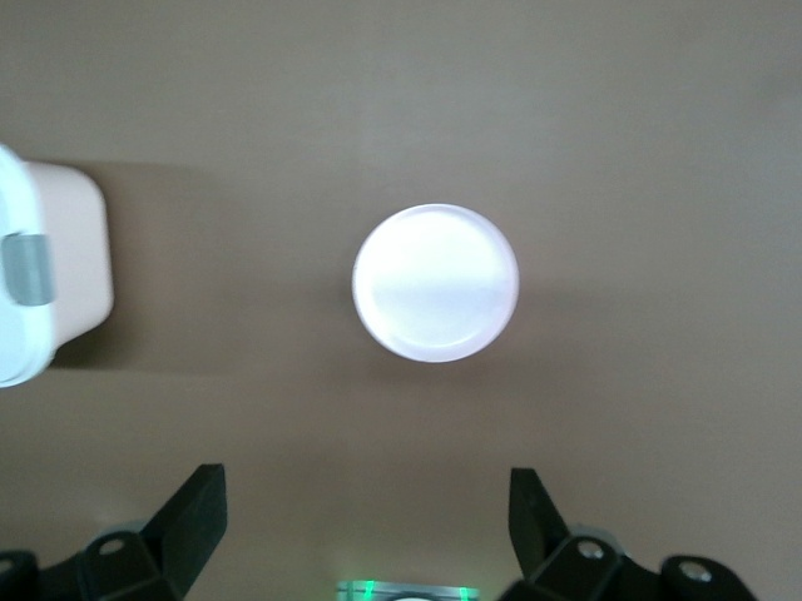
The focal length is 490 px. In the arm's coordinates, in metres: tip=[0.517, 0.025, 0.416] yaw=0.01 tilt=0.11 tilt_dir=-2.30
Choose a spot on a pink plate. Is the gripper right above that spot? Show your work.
Pink plate: pixel (434, 284)
Spot straight below the gripper: (416, 284)
Gap right in the picture ≈ 0.021 m
Gap up in the picture ≈ -0.001 m
Picture right, in the arm's axes = (cos(yaw), sin(yaw)) = (cos(0.01), sin(0.01)) = (1.000, 0.010)
Picture up, in the arm's axes = (-sin(yaw), cos(yaw)) = (-0.010, 1.000)
Move = gap right · picture right + gap up · picture up = 0.021 · (1.000, 0.010) + (-0.001) · (-0.010, 1.000) = (0.021, -0.001) m
New position = tip + move = (0.517, 0.025) + (0.021, -0.001) = (0.538, 0.024) m
Distance to move = √(0.021² + (-0.001)²) = 0.021 m
Lined up (within 0.02 m)? 0.021 ≥ 0.02, so no
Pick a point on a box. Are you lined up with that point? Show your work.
Box: pixel (38, 288)
Spot straight below the gripper: (416, 284)
Gap right in the picture ≈ -0.342 m
Gap up in the picture ≈ 0.021 m
Picture right, in the arm's axes = (cos(yaw), sin(yaw)) = (cos(0.01), sin(0.01)) = (1.000, 0.010)
Picture up, in the arm's axes = (-sin(yaw), cos(yaw)) = (-0.010, 1.000)
Move = gap right · picture right + gap up · picture up = -0.342 · (1.000, 0.010) + 0.021 · (-0.010, 1.000) = (-0.342, 0.018) m
New position = tip + move = (0.517, 0.025) + (-0.342, 0.018) = (0.175, 0.043) m
Distance to move = √((-0.342)² + 0.018²) = 0.342 m
Lined up (within 0.02 m)? 0.342 ≥ 0.02, so no
